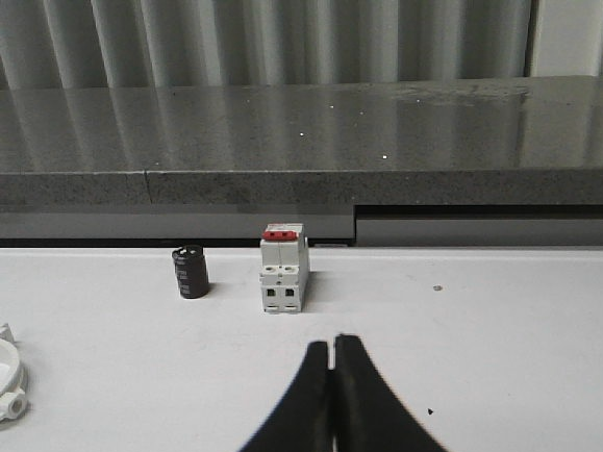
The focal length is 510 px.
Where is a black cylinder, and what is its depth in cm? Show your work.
Location: (189, 257)
Edge pixels: (186, 246), (196, 297)
Size in the image = √((196 − 186)² + (297 − 246)²) = 52 px
Actual size ≈ 5.1 cm
Depth = focal length × actual size ÷ size in the image = 510 × 5.1 ÷ 52 = 50.0 cm
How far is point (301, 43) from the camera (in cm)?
105.1
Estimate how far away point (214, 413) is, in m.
0.37
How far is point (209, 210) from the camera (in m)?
0.59
